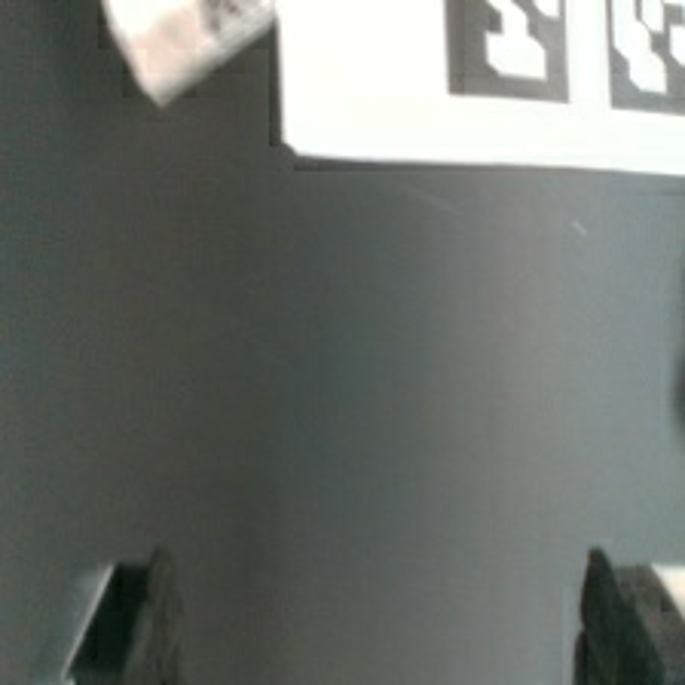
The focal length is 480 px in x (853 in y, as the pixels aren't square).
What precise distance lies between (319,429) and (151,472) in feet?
0.169

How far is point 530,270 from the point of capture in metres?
0.168

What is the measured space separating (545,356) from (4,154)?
175mm

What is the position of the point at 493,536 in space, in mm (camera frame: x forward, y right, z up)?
(165, 50, -38)

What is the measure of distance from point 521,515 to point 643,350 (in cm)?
5.8

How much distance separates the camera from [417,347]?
0.529 ft

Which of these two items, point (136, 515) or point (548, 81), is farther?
point (548, 81)

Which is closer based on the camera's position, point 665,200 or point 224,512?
point 224,512

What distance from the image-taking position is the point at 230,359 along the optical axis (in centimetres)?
15.1

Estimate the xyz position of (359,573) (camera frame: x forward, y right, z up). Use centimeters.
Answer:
(15.7, 0.4, -4.3)

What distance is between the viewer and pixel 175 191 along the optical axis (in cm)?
14.8

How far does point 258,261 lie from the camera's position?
0.153 metres

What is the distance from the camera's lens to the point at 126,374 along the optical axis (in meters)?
0.146

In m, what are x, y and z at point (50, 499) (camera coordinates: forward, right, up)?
(0.142, -0.087, -0.027)

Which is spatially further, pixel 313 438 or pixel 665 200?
pixel 665 200

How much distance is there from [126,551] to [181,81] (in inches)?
3.22

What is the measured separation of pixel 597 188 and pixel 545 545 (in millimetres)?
74

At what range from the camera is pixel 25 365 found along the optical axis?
141 mm

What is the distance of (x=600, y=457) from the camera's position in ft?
0.566

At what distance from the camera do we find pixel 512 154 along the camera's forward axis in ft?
0.547

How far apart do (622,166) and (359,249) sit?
0.098m
